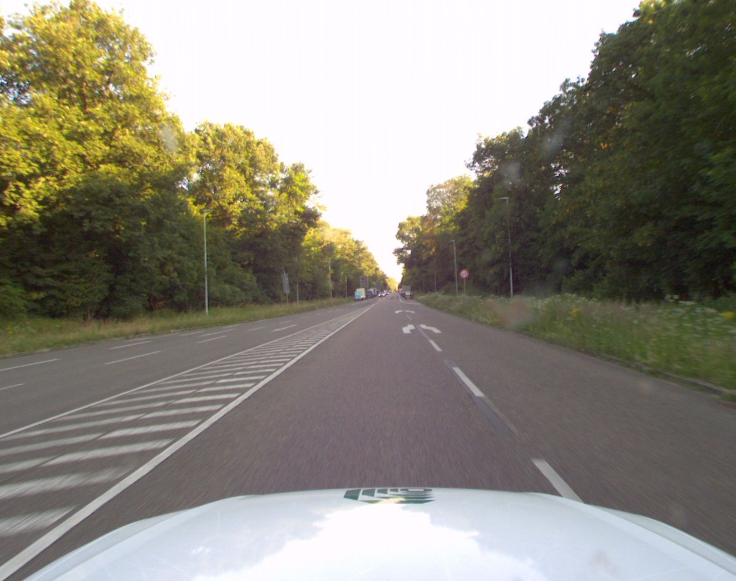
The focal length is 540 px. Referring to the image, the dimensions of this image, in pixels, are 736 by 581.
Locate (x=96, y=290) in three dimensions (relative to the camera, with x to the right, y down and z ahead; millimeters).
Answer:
(-16346, -16, 32953)

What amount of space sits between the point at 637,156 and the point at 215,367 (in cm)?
1648

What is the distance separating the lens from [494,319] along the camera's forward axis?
24468mm

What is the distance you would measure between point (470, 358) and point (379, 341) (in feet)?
16.6

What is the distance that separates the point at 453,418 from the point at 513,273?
133 feet

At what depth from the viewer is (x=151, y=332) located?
29649mm

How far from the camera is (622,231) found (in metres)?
23.5

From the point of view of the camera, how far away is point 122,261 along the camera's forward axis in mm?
35593

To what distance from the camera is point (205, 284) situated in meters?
45.6

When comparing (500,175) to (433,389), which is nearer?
(433,389)

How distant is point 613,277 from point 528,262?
15.8m

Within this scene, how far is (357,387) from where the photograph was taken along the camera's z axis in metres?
8.89

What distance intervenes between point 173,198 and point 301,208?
32820 mm

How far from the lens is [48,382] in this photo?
11.9 metres

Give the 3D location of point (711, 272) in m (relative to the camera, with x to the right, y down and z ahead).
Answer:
(12.63, -0.67, 19.54)

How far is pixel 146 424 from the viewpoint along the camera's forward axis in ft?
22.3

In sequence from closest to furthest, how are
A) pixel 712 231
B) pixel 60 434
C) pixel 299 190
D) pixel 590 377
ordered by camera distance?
pixel 60 434 → pixel 590 377 → pixel 712 231 → pixel 299 190

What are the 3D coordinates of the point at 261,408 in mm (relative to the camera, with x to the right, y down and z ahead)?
(-1470, 1607, 7514)

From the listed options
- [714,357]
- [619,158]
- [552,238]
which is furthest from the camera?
[552,238]

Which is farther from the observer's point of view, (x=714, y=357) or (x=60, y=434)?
(x=714, y=357)

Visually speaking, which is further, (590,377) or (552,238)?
(552,238)

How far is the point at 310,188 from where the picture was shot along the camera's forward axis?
60.4 metres

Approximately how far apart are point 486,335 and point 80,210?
2301 centimetres
